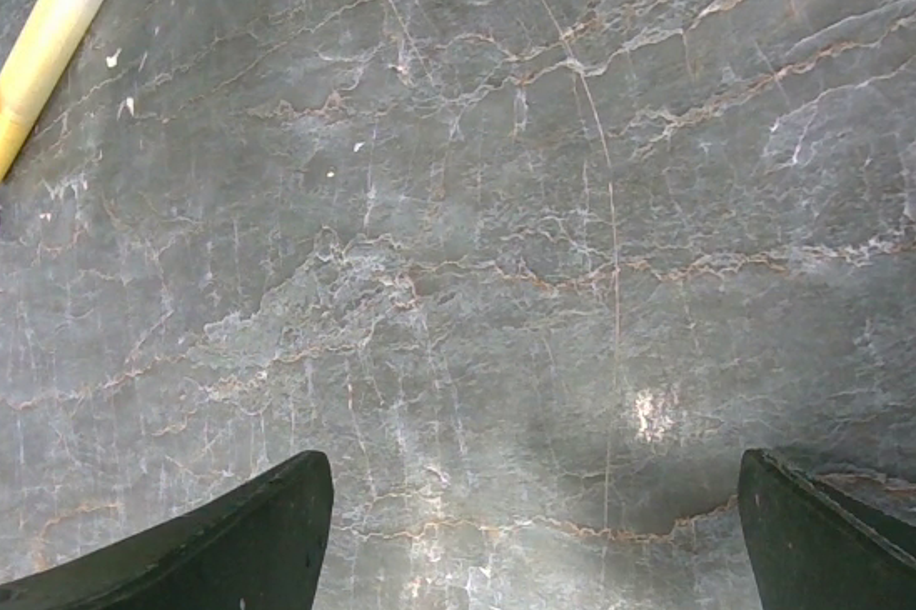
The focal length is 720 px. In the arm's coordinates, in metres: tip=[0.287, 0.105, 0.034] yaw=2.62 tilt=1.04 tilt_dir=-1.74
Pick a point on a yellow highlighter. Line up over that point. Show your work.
Yellow highlighter: at (7, 105)
Spot straight below the gripper: (594, 457)
Gap right in the image ≈ -0.275 m
Gap up in the image ≈ 0.145 m
Image right, in the arm's axes = (cos(yaw), sin(yaw)) = (cos(2.62), sin(2.62)) = (-0.867, 0.498)
Image up, in the arm's axes = (-sin(yaw), cos(yaw)) = (-0.498, -0.867)
Move = gap right · image right + gap up · image up = -0.275 · (-0.867, 0.498) + 0.145 · (-0.498, -0.867) = (0.166, -0.263) m
Goal = tip + move = (0.287, 0.105) + (0.166, -0.263) = (0.453, -0.158) m
Length of the move = √(0.166² + (-0.263)²) = 0.311 m
Lined up before the move (within 0.02 m)? 0.311 ≥ 0.02, so no
